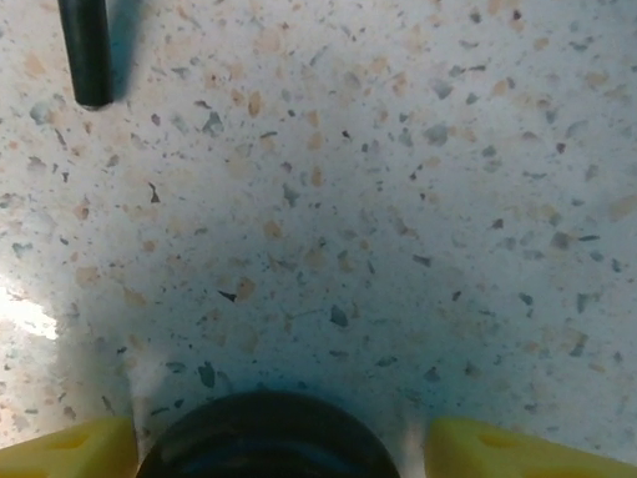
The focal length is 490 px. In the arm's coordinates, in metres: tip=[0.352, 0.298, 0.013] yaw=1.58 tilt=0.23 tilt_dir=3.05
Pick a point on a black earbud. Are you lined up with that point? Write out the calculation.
Black earbud: pixel (84, 29)
Where the gripper would land: (279, 439)
Error right in the picture ≈ -0.027 m
Error up in the picture ≈ 0.070 m
Picture right, in the arm's axes = (cos(yaw), sin(yaw)) = (cos(1.58), sin(1.58)) = (-0.009, 1.000)
Picture up, in the arm's axes = (-sin(yaw), cos(yaw)) = (-1.000, -0.009)
Move = error right × picture right + error up × picture up = -0.027 × (-0.009, 1.000) + 0.070 × (-1.000, -0.009) = (-0.070, -0.028) m
New position = tip + move = (0.352, 0.298) + (-0.070, -0.028) = (0.282, 0.270) m
Distance to move = √((-0.070)² + (-0.028)²) = 0.075 m
Lined up (within 0.02 m)? 0.075 ≥ 0.02, so no
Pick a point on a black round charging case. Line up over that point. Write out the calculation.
Black round charging case: pixel (269, 474)
Where the gripper would land: (279, 439)
Error right in the picture ≈ -0.002 m
Error up in the picture ≈ 0.005 m, after correcting for the viewing angle (in raw pixels, the point is below the landing spot)
Picture right, in the arm's axes = (cos(yaw), sin(yaw)) = (cos(1.58), sin(1.58)) = (-0.009, 1.000)
Picture up, in the arm's axes = (-sin(yaw), cos(yaw)) = (-1.000, -0.009)
Move = error right × picture right + error up × picture up = -0.002 × (-0.009, 1.000) + 0.005 × (-1.000, -0.009) = (-0.005, -0.002) m
New position = tip + move = (0.352, 0.298) + (-0.005, -0.002) = (0.347, 0.296) m
Distance to move = √((-0.005)² + (-0.002)²) = 0.005 m
Lined up before moving (within 0.02 m)? 0.005 < 0.02, so yes
